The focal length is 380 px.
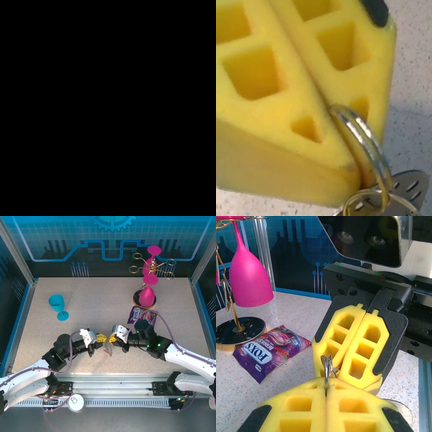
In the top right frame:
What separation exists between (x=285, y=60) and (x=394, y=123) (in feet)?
1.051

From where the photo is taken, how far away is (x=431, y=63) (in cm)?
45.6

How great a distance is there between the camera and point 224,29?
8.2cm

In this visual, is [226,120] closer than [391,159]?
Yes

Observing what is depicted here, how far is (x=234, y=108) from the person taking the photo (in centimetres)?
7.3

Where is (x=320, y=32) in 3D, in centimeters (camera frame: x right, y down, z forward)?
(-0.1, -1.6, 8.3)

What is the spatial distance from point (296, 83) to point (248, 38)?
13mm

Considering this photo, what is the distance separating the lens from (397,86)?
426mm

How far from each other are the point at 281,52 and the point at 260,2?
1.2 cm

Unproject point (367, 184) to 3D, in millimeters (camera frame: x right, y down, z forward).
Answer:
(9, 16, 75)

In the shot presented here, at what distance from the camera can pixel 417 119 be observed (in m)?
0.390

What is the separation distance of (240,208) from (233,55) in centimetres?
26.9

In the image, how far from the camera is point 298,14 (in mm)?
84

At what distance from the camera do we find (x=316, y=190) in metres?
0.077

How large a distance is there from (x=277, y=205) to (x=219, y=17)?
0.865 ft

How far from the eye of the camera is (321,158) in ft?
0.234

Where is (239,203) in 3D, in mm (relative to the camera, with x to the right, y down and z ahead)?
(-71, 81, 328)

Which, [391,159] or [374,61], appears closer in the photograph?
[374,61]

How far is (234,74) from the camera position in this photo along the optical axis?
3.05 inches

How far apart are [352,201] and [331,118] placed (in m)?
0.017
